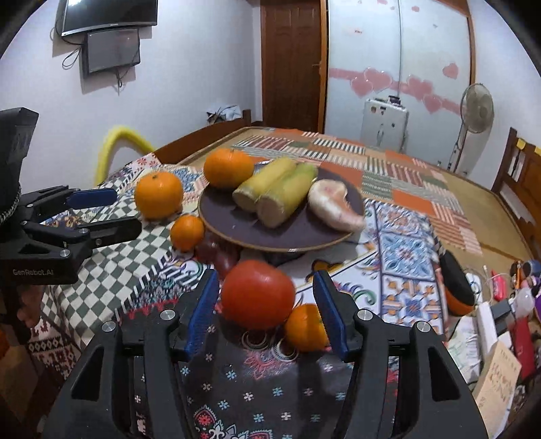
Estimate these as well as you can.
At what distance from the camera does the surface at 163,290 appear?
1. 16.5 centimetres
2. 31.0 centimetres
1.
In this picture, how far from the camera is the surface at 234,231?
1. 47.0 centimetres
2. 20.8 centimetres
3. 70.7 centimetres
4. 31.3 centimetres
2.
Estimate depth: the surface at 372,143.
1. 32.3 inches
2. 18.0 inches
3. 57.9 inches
3.
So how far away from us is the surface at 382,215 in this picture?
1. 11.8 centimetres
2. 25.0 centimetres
2.
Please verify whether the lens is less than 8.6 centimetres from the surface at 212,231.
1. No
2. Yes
1.
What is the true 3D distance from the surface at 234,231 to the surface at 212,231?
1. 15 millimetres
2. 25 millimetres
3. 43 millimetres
2.
